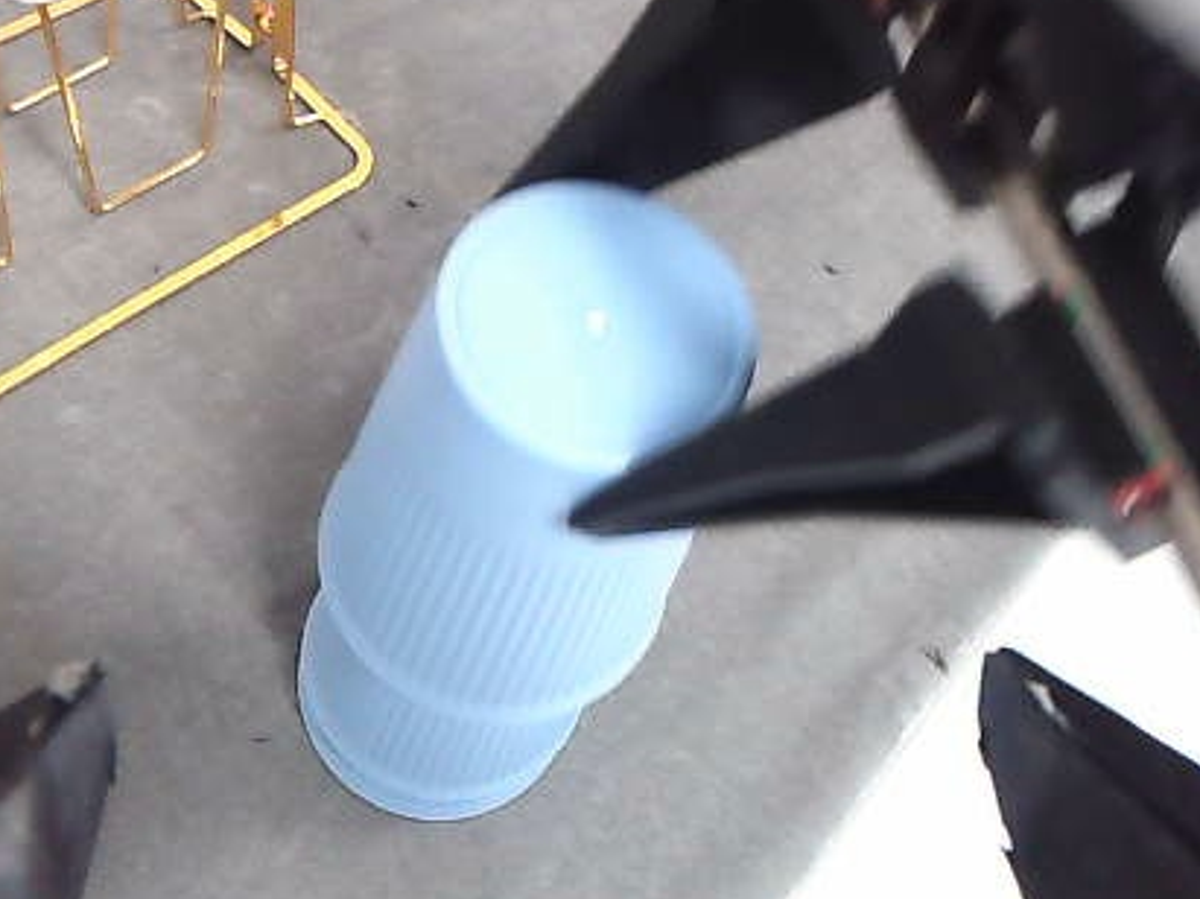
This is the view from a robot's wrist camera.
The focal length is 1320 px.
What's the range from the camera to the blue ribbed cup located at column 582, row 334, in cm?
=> Roughly 22.7 cm.
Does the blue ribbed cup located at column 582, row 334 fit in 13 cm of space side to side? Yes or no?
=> Yes.
